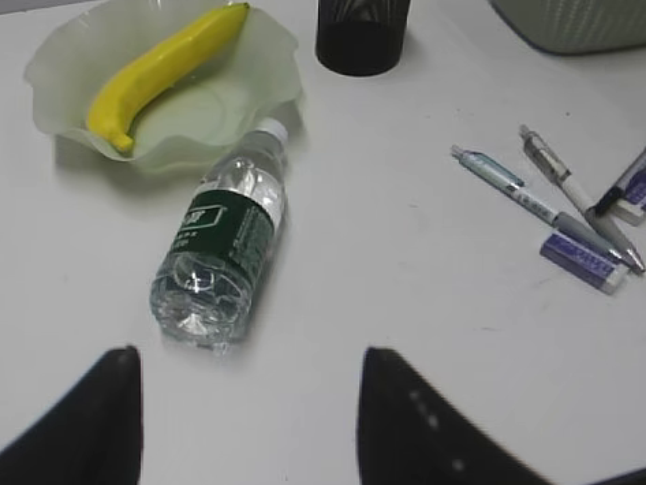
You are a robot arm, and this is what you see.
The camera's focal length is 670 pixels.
### With a tolerance of 5 centimeters, is the gripper pointed at the bottle?
nope

### Moving forward 50 centimeters along where it's aimed, does the hand stay short of the pen at (x=548, y=161)?
nope

### Along the gripper's forward direction, how far do the fingertips have left to the blue-and-white eraser at (x=598, y=271)? Use a full sentence.
The fingertips would draw level with the blue-and-white eraser at (x=598, y=271) after a forward move of 28.8 centimeters.

### To get my fingers lined up with the pen at (x=548, y=161), which way and how far do I move sideways? Use a full sentence.
With respect to the gripper tips, the lateral displacement of the pen at (x=548, y=161) is 22.7 centimeters right.

### Align with the blue-and-white eraser at (x=598, y=271): left or right? Use a full sentence.
From the hand's current position, the blue-and-white eraser at (x=598, y=271) is to the right.

